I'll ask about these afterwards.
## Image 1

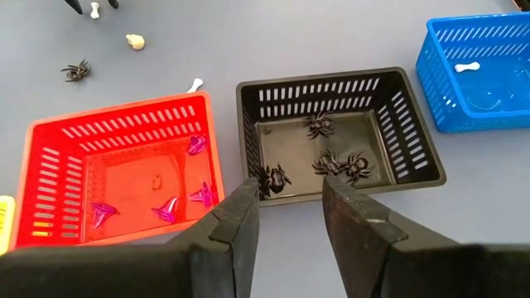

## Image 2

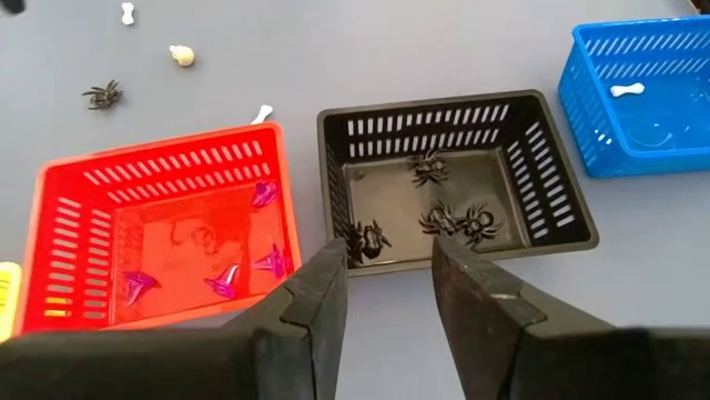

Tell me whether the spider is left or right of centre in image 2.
Left
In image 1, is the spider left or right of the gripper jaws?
Left
